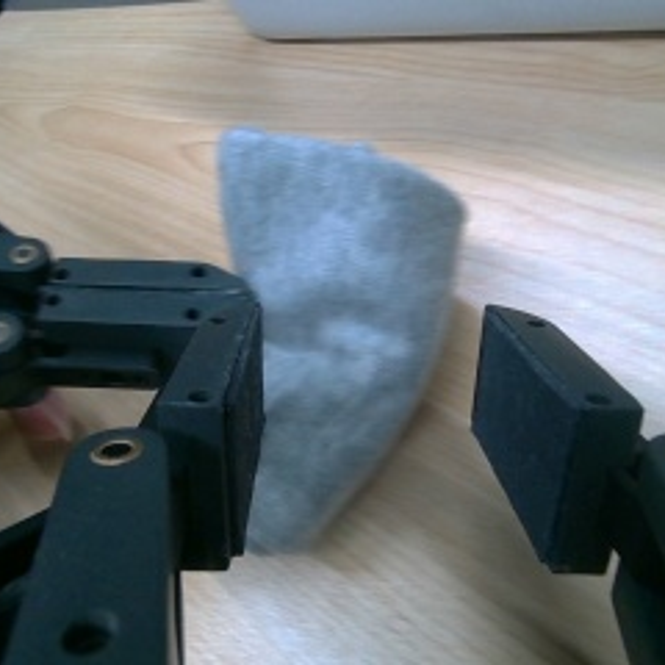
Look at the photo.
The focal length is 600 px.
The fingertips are 2.5 cm off the table.
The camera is 11.7 cm above the table.
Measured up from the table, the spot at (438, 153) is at 0.0 cm.
